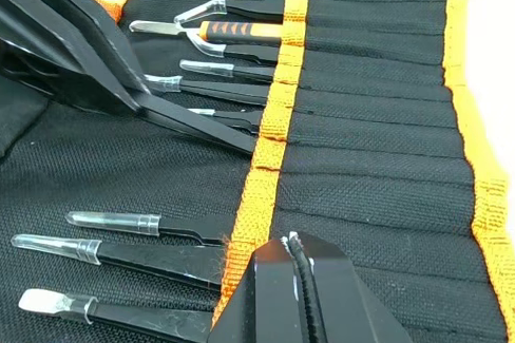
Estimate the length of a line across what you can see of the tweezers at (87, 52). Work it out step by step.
True size ≈ 3.3 cm
Edges: (64, 102), (106, 12)
Size in pixels = sqrt((106 - 64)^2 + (102 - 12)^2) = 99 px
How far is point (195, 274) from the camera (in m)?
0.111
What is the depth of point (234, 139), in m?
0.141
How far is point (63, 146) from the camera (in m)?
0.147
